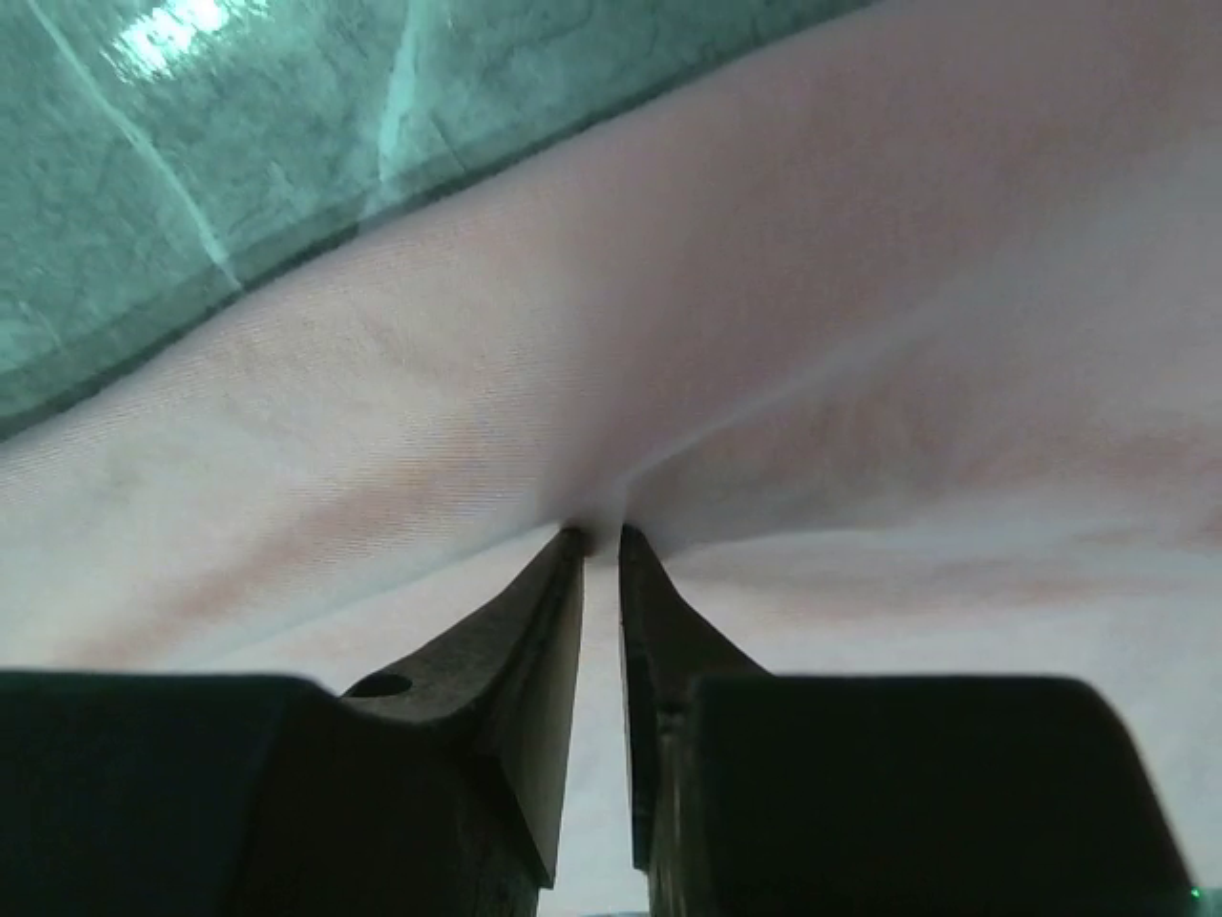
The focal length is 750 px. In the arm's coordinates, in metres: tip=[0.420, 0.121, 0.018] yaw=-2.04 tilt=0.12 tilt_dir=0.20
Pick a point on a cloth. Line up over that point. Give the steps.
Cloth: at (854, 316)
Going straight down, the gripper lands at: (599, 547)
Error right in the image ≈ 0.039 m
Error up in the image ≈ 0.056 m
Image right, in the arm's axes = (cos(yaw), sin(yaw)) = (cos(-2.04), sin(-2.04)) = (-0.452, -0.892)
Image up, in the arm's axes = (-sin(yaw), cos(yaw)) = (0.892, -0.452)
Move = error right · image right + error up · image up = 0.039 · (-0.452, -0.892) + 0.056 · (0.892, -0.452) = (0.032, -0.060) m
New position = tip + move = (0.420, 0.121) + (0.032, -0.060) = (0.452, 0.061) m
Distance to move = √(0.032² + (-0.060)²) = 0.068 m
Already lined up (within 0.02 m)? 0.068 ≥ 0.02, so no
